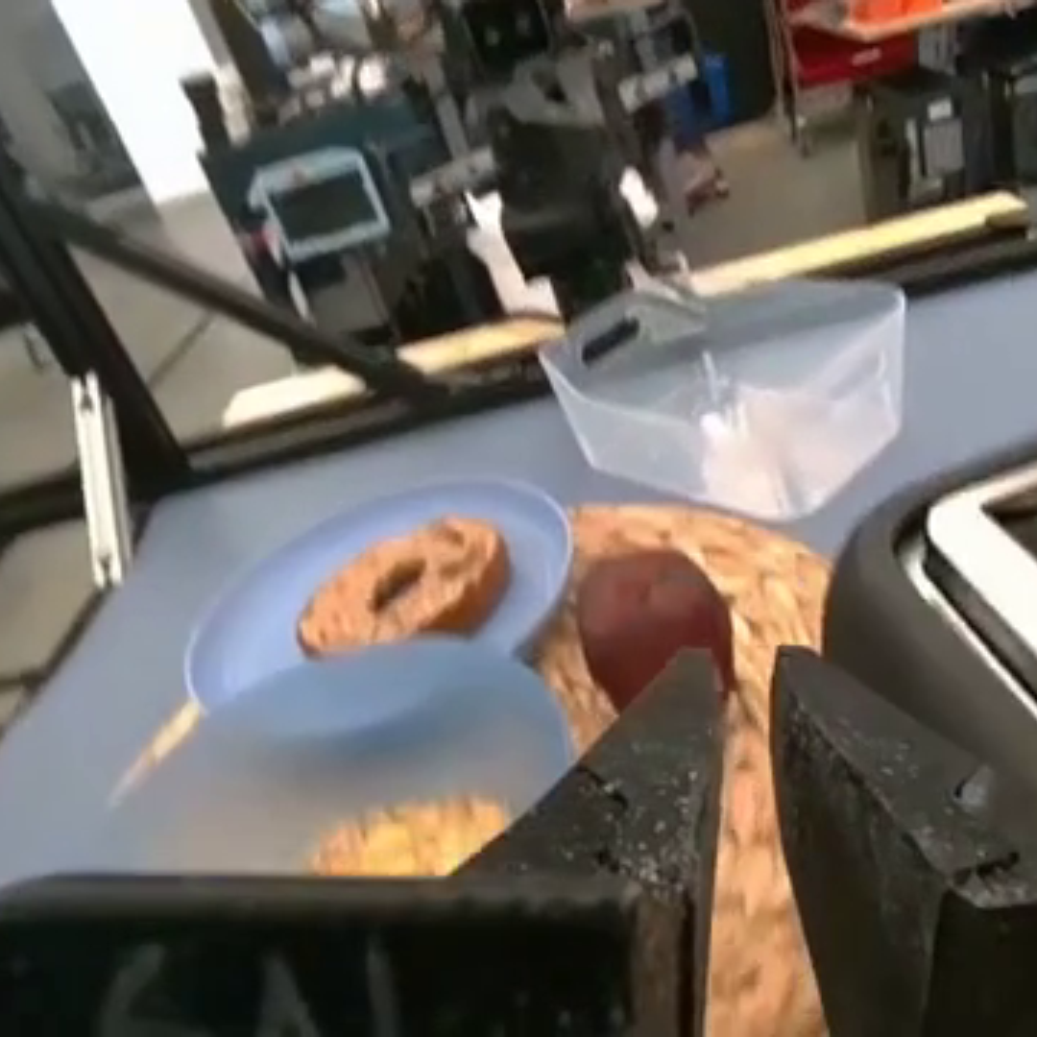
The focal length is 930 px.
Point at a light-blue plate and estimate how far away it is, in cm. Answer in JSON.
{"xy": [416, 721], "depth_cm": 37.1}
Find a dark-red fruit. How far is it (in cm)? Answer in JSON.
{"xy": [652, 603], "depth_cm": 34.2}
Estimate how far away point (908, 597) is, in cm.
17.4
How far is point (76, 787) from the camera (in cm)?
45.1
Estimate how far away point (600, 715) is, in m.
0.400
